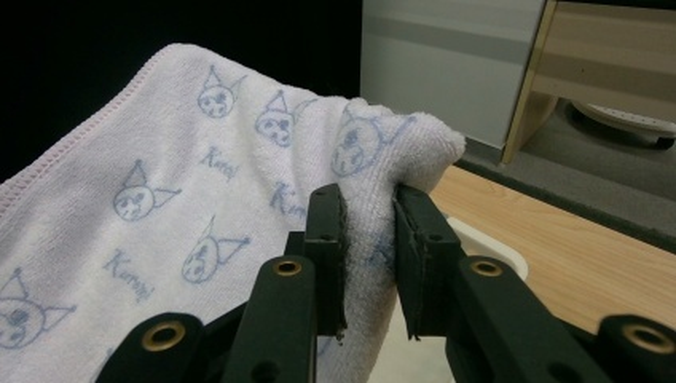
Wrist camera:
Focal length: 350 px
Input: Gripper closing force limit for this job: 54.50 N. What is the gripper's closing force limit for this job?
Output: The closing force limit is 54.50 N.
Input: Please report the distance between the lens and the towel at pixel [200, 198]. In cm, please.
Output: 13.7 centimetres
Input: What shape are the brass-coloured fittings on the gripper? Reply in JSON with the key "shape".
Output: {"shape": "round"}
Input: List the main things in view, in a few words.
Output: Gripper, cloth, wooden surface, white object, grey panel
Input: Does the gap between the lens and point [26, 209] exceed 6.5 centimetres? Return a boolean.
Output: true
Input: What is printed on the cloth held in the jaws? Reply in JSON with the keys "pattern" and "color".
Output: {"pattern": "repeated cartoon character heads and lettering", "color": "blue"}
